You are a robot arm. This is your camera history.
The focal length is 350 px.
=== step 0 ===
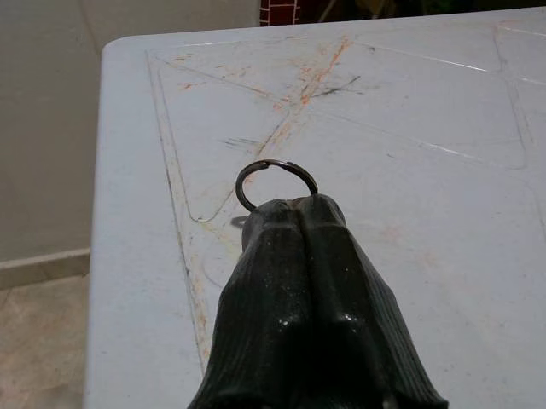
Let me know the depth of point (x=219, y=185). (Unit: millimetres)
Its depth is about 130 millimeters.
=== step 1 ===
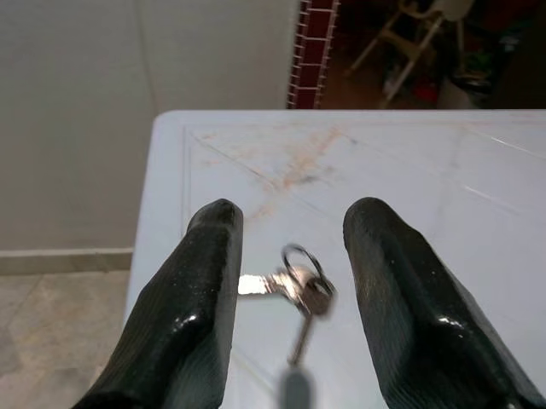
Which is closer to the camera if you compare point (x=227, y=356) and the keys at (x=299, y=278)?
Point (x=227, y=356) sits closer.
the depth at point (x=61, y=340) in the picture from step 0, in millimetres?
Its depth is about 806 millimeters.
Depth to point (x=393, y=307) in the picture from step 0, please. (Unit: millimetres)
Point (x=393, y=307) in the picture from step 0 sits about 76 millimeters away.
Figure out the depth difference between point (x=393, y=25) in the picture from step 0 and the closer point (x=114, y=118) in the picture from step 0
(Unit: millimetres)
Depth difference is 119 millimeters.
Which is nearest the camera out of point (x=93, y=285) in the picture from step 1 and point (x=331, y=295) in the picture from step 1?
Going with point (x=331, y=295) in the picture from step 1.
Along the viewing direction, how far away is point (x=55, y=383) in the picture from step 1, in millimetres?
Roughly 806 millimeters from the viewpoint.
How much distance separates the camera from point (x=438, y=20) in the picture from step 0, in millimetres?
It's 298 millimeters away.
